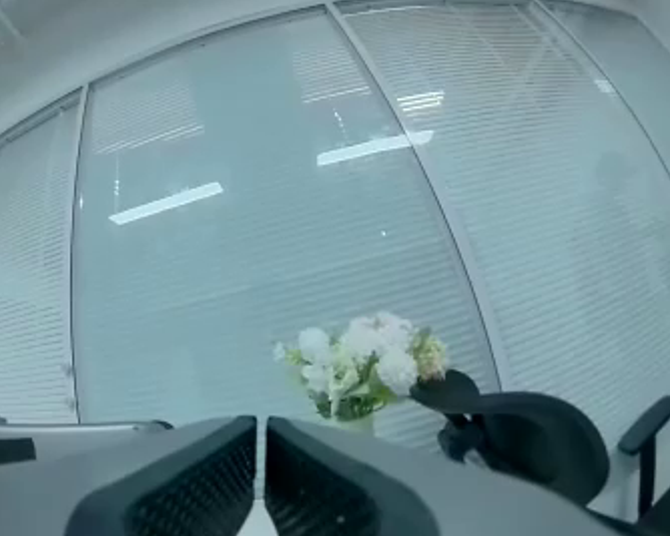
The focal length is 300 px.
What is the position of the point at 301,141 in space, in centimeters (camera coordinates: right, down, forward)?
(-8.4, -36.0, 82.5)

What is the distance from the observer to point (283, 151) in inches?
32.03

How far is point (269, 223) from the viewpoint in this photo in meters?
0.750

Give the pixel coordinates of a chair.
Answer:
(536,446)

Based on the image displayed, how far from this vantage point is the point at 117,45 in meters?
0.958

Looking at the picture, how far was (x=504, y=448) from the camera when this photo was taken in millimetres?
327

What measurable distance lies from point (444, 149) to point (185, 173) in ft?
2.437

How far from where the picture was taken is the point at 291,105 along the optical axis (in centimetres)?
86.4

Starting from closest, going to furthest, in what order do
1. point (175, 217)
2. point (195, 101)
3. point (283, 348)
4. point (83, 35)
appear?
1. point (283, 348)
2. point (175, 217)
3. point (195, 101)
4. point (83, 35)

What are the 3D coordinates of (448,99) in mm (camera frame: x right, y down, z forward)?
(372, -518, 889)

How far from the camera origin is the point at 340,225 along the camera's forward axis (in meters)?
0.756

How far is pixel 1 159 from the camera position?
0.805 meters

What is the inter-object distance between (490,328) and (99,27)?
210.9 cm

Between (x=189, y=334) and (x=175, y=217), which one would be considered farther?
(x=175, y=217)

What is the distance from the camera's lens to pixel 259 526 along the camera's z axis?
0.432 meters

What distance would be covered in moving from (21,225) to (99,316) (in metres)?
0.571

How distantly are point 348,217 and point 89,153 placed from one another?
3.063ft

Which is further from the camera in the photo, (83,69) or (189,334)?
(83,69)
